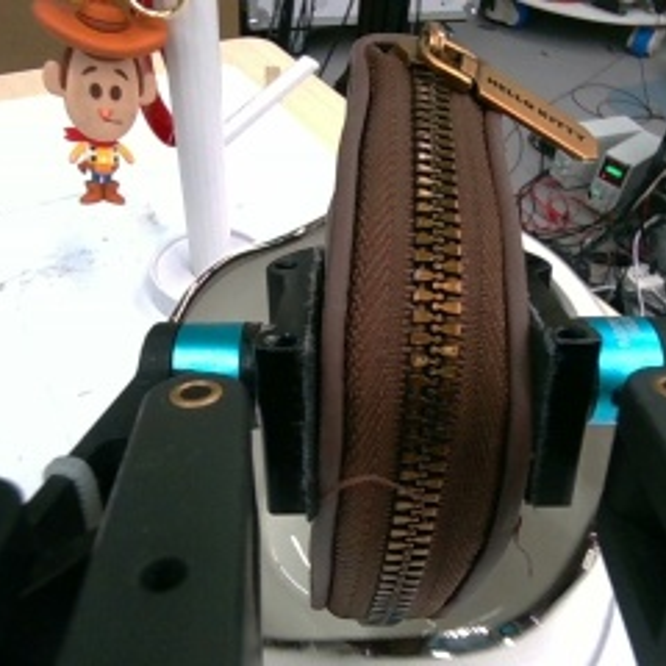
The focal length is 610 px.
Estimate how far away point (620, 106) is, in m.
1.98
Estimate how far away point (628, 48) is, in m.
2.35
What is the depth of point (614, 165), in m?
1.45
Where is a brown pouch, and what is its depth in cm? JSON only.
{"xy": [423, 345], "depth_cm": 8.6}
